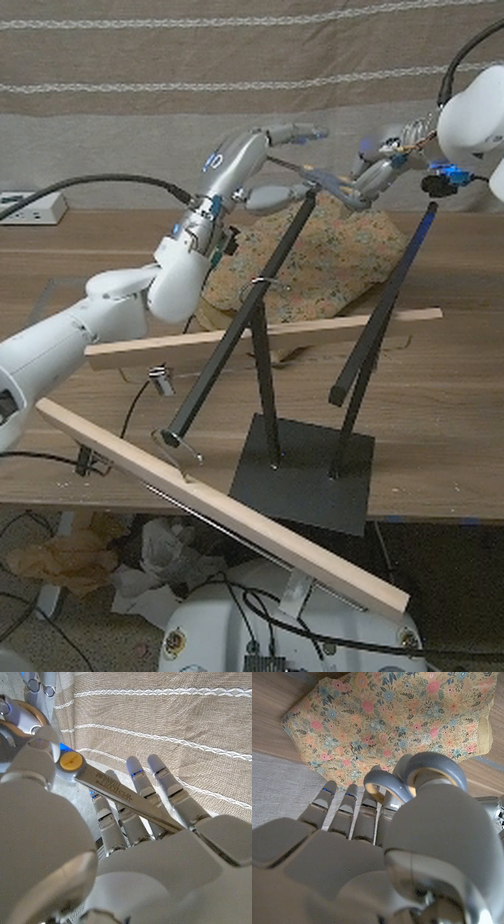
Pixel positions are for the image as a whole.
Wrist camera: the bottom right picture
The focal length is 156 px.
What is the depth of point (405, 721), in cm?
33.0
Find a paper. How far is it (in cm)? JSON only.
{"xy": [398, 714], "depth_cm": 31.4}
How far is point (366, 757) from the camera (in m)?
0.40
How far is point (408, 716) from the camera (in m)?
0.32
